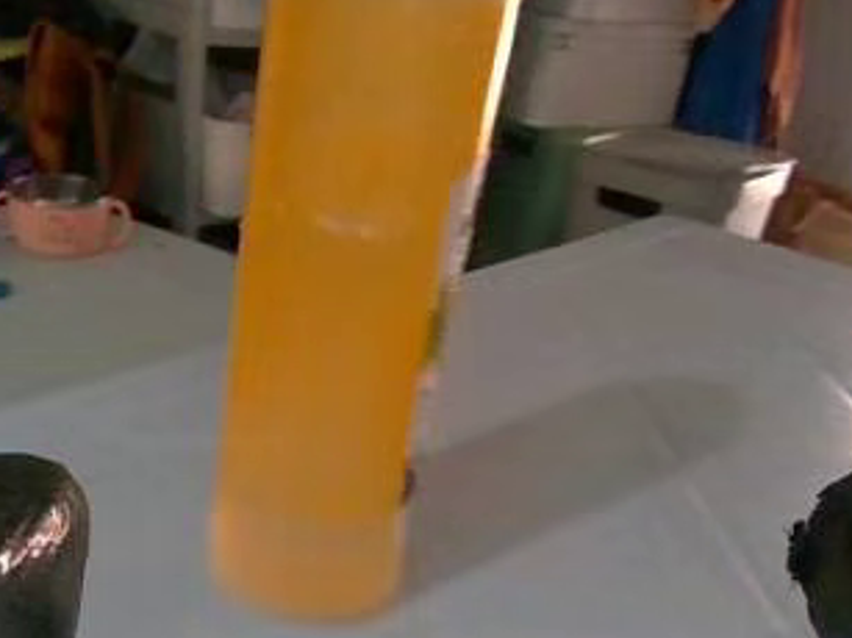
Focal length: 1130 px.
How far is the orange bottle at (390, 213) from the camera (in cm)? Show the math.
Physical size ≈ 5.1 cm
Edge pixels: (246, 183), (469, 230)
Apparent size = √((469 − 246)² + (230 − 183)²) = 228 px
Distance from the camera = focal length × physical size ÷ apparent size = 1130 × 5.1 ÷ 228 = 25.3 cm
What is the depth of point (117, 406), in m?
0.373
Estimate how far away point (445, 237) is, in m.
0.250
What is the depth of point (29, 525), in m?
0.087
